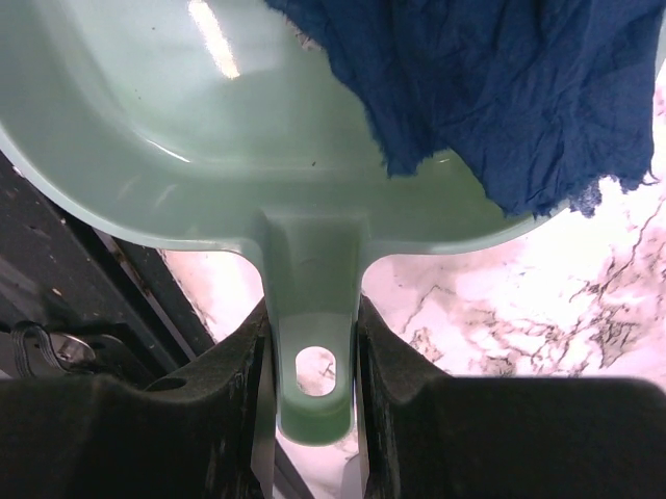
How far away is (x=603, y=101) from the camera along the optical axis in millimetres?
82

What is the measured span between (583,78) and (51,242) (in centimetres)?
21.0

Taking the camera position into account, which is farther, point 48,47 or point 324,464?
point 324,464

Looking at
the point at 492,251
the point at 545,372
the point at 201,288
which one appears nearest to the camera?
the point at 492,251

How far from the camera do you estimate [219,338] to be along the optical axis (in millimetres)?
226

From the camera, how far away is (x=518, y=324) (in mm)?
194

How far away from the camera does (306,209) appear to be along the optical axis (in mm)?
107

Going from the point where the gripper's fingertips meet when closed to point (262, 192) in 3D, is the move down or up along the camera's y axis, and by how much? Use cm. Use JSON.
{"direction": "up", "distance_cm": 3.6}

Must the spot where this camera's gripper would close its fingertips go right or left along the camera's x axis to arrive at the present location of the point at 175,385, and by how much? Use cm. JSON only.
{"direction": "left", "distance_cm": 2.3}

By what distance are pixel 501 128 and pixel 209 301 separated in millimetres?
160

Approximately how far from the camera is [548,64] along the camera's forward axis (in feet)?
0.267

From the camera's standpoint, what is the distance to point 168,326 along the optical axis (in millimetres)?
234

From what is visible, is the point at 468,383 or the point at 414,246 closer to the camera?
the point at 468,383

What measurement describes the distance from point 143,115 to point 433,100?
0.262ft

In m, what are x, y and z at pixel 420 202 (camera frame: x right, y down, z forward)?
(0.023, -0.014, 0.113)

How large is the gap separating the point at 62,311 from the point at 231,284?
106mm

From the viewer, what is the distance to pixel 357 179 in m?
0.120

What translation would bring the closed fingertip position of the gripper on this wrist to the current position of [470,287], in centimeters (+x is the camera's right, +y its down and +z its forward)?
(6.5, -0.4, 3.0)

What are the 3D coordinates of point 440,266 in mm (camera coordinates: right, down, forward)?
(44, 6, 172)

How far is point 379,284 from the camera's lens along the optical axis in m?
0.183

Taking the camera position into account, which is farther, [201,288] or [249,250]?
[201,288]

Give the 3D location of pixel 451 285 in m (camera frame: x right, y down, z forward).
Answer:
(0.051, 0.015, 0.179)

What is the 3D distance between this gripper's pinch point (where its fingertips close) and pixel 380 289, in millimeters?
45

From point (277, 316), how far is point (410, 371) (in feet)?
0.158

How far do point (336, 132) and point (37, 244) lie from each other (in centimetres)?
15.8

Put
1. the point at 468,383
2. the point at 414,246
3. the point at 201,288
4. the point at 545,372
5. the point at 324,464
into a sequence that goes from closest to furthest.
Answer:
1. the point at 468,383
2. the point at 414,246
3. the point at 201,288
4. the point at 545,372
5. the point at 324,464

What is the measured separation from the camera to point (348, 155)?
11.9 cm
